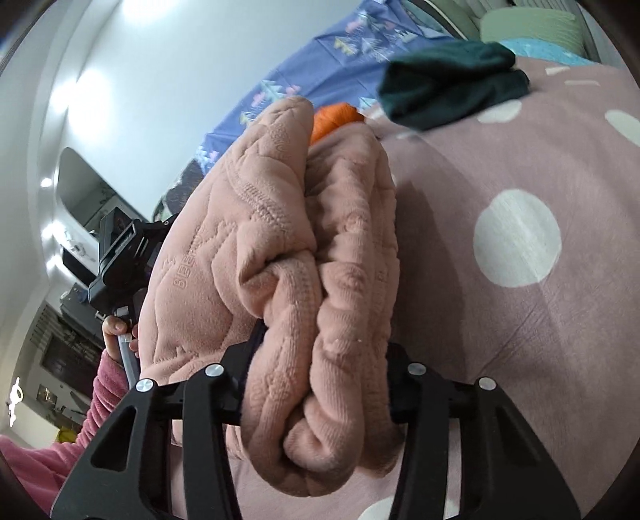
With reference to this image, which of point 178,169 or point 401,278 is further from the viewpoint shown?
point 178,169

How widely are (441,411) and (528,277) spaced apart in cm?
11.3

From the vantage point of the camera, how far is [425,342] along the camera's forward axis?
0.456 feet

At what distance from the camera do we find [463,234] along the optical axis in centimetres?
16.2

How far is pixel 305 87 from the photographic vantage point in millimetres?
927

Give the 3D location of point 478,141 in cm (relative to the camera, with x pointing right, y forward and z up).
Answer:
(17.3, 20.1, 12.9)

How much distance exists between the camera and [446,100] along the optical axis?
0.252 metres

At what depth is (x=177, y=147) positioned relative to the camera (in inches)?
52.57

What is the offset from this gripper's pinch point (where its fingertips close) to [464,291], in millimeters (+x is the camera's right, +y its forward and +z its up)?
(95, 11, 17)

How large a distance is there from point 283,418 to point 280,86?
4.146ft

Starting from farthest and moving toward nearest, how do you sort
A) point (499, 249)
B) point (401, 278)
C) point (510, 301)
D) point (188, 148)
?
1. point (188, 148)
2. point (401, 278)
3. point (499, 249)
4. point (510, 301)

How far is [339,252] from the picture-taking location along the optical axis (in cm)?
9.3

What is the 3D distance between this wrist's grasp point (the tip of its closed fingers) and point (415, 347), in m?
0.065

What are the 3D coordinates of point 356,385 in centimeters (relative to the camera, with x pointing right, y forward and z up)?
(1.2, 6.7, -3.7)

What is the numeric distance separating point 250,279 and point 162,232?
0.190 metres

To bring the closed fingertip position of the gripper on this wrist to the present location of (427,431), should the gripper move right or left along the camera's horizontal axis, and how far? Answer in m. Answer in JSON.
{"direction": "right", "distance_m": 0.028}

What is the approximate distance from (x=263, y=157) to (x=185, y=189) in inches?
61.64

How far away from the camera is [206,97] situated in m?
1.105

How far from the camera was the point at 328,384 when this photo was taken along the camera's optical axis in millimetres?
65

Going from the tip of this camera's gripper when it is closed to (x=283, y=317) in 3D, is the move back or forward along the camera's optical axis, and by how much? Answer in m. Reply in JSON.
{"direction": "back", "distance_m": 0.050}

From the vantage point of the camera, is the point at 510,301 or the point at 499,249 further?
the point at 499,249

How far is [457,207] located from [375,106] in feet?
2.178

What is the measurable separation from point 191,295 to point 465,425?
4.84 inches

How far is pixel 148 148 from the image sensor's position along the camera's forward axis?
4.423 feet

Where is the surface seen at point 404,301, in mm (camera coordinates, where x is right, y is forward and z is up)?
(62, 168, -29)

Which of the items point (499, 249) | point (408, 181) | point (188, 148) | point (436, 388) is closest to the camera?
point (436, 388)

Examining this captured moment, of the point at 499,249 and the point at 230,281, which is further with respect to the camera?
the point at 499,249
